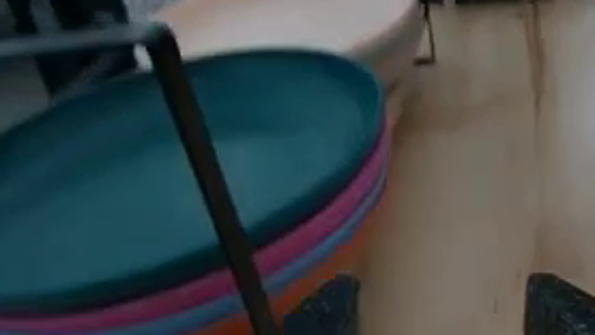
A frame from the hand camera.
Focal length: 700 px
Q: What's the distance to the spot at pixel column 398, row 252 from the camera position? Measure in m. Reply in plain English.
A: 0.37 meters or so.
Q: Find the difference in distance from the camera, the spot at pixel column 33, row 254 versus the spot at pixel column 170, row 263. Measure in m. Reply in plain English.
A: 0.09 meters.
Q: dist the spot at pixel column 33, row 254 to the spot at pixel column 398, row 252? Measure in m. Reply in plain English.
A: I get 0.18 meters.
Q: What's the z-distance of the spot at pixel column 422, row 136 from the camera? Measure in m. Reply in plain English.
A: About 0.48 meters from the camera.
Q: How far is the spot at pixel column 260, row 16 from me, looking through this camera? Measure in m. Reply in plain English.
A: The camera is 0.53 meters from the spot at pixel column 260, row 16.
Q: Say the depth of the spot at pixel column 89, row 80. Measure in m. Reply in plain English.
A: 0.69 meters or so.
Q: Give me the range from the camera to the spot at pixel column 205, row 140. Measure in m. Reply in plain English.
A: It's roughly 0.18 meters from the lens.
